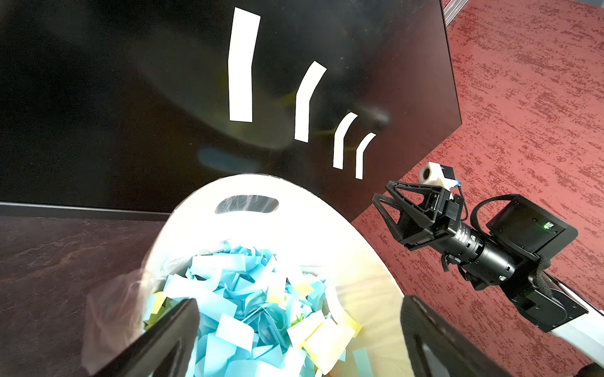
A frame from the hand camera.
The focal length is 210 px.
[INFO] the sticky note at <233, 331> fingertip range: 12.5 centimetres
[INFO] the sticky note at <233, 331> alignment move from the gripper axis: left 5.8 centimetres and down 10.0 centimetres
